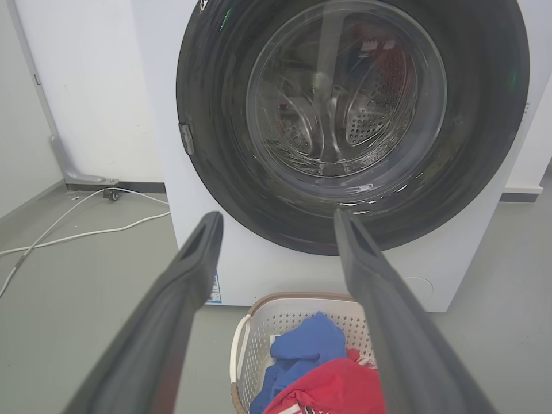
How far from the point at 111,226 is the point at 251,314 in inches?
29.67

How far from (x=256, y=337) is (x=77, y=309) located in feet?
1.61

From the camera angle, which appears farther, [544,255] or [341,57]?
[544,255]

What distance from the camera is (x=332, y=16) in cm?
37.0

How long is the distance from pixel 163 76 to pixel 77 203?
98.6 centimetres

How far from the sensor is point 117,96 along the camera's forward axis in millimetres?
1013

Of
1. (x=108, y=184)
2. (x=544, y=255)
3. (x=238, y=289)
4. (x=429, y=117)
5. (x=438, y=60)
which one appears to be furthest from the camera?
(x=108, y=184)

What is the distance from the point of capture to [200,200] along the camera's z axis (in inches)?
20.67

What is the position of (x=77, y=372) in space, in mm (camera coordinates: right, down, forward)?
(-401, 336, 580)

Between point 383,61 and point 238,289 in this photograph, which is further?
point 238,289

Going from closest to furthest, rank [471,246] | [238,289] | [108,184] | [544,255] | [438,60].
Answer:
1. [438,60]
2. [471,246]
3. [238,289]
4. [544,255]
5. [108,184]

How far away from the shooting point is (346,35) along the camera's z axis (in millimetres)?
388

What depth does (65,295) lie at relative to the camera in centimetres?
75.6

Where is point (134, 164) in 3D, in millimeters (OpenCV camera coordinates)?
(-571, -173, 1156)

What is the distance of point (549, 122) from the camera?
0.94 metres

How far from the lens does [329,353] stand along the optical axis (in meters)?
0.45

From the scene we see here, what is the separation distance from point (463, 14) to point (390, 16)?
0.09 m

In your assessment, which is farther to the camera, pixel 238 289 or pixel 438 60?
pixel 238 289

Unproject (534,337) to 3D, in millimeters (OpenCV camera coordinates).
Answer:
(604, 309, 609)

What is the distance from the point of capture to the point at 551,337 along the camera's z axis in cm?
60.5

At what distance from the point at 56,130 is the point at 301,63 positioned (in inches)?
43.74

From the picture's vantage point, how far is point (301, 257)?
22.77 inches

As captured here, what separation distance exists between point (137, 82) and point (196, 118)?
2.400ft
